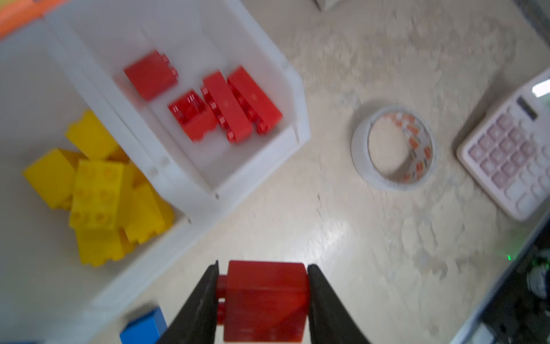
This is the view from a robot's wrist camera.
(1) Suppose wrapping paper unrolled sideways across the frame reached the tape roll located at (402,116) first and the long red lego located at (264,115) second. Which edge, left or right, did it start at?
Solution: right
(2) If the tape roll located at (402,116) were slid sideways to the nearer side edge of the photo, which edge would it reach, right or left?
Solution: right
